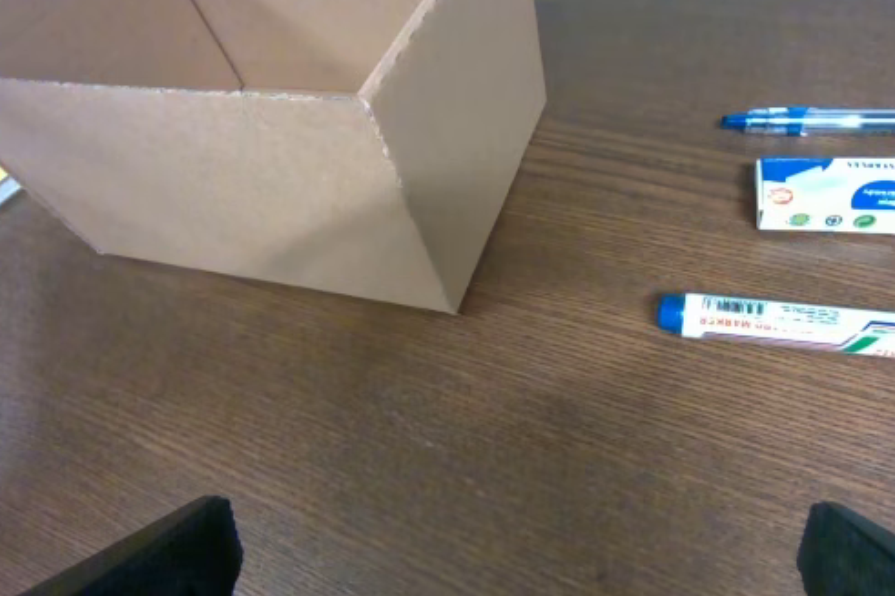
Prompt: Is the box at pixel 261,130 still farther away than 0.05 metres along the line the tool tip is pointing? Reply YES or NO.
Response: YES.

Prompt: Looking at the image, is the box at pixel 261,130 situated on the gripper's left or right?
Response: For the box at pixel 261,130, it's left.

